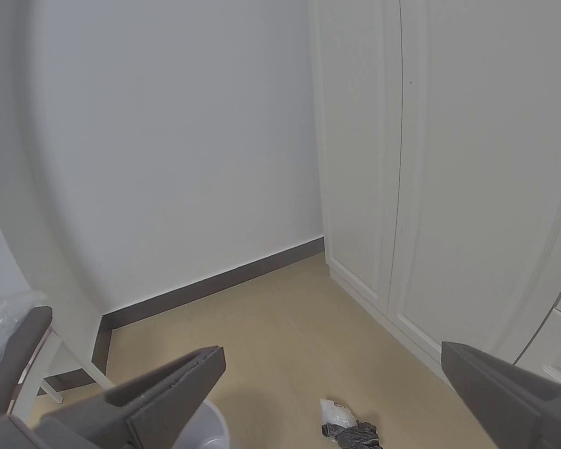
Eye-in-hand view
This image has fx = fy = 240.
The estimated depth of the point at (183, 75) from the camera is 29.6 inches.
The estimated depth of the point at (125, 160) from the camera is 31.0 inches.
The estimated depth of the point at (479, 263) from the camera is 13.9 inches.
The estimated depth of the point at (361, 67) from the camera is 19.9 inches.
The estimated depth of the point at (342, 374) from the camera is 25.5 inches.
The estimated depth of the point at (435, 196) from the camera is 16.6 inches.
